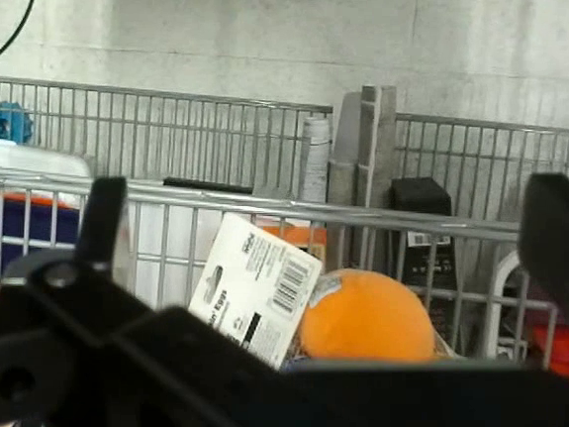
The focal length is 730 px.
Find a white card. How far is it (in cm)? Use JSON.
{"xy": [259, 278], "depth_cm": 47.5}
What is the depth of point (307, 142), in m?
1.02
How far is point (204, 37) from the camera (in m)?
1.19
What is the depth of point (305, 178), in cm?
102.5
